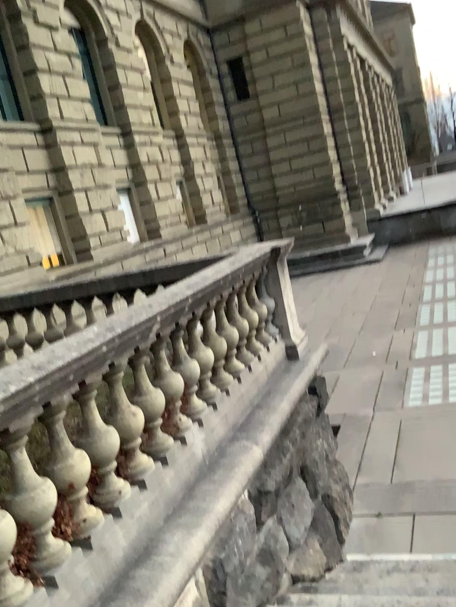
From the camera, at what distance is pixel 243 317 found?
4.88 meters

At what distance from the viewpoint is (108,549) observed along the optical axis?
274cm

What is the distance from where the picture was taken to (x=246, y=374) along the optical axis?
4.73 meters

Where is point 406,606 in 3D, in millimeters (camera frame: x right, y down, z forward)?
(1022, 1738, 3493)

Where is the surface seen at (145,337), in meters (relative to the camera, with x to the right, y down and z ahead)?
(-0.46, 0.19, 3.39)

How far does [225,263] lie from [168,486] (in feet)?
6.08

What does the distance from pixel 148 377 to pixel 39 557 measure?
3.96ft

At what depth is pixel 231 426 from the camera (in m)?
4.16

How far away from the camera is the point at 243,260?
475 cm

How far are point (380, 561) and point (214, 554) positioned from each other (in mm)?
2036

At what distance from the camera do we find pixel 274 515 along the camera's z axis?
13.2ft

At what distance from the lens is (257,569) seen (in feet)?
12.0

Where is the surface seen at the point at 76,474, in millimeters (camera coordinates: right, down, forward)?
(-681, 775, 2751)

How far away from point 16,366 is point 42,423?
1.05ft

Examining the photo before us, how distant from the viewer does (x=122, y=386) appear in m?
3.18

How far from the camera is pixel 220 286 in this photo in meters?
4.35
